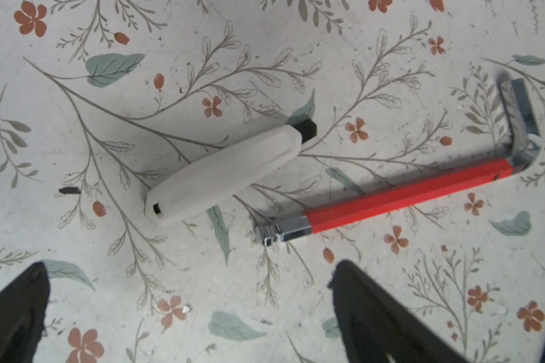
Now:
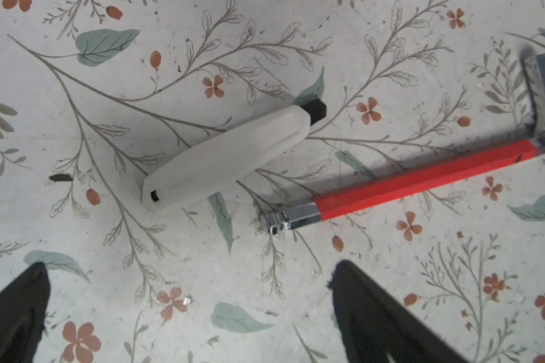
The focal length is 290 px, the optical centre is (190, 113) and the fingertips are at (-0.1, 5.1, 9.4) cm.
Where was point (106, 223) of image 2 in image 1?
[111, 234]
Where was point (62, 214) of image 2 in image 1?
[70, 225]
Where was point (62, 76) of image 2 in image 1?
[73, 96]
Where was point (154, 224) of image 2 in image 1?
[156, 235]
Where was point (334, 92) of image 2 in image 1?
[324, 112]
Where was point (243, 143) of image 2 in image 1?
[239, 159]
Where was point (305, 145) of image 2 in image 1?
[297, 161]
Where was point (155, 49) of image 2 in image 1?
[158, 71]
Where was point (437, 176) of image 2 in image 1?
[421, 192]
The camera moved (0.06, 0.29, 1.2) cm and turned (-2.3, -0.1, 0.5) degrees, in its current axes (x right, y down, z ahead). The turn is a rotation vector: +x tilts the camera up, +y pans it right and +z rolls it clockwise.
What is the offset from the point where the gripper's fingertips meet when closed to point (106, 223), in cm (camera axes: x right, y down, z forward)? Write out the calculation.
Same point in image 1: (111, 234)
Lens distortion: small
With the camera's turn undone = (111, 234) rotated by (2.3, 0.1, -0.5) degrees = (114, 221)
Parallax in x = 114 - 106 = 8 px, too small to triangulate
Depth ≈ 14.3 cm
Right of the camera ≈ -4.1 cm
Down from the camera ≈ 5.1 cm
Offset = (right, down, depth) - fingertips = (-4.1, 5.1, 14.3) - (-0.1, 5.1, 9.4) = (-4.0, 0.0, 4.9) cm
Would the fingertips close on that exact spot? no
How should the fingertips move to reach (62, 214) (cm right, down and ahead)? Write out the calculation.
Same point in image 1: (70, 225)
Lens distortion: small
With the camera's turn undone = (70, 225) rotated by (2.3, 0.1, -0.5) degrees = (73, 213)
Parallax in x = 73 - 62 = 11 px
Pixels from centre = 73 - 190 = -117 px
Depth = (focal length · move right - pixels from centre · move ahead) / parallax = (290 · 0.06 - (-117) · 1.2) / 11 = (17.4 - (-140.4)) / 11 = 157.8 / 11 = 14.3 cm
Right of the camera ≈ -6.3 cm
Down from the camera ≈ 4.7 cm
Offset = (right, down, depth) - fingertips = (-6.3, 4.7, 14.3) - (-0.1, 5.1, 9.4) = (-6.2, -0.4, 4.9) cm
Would the fingertips close on that exact spot? no
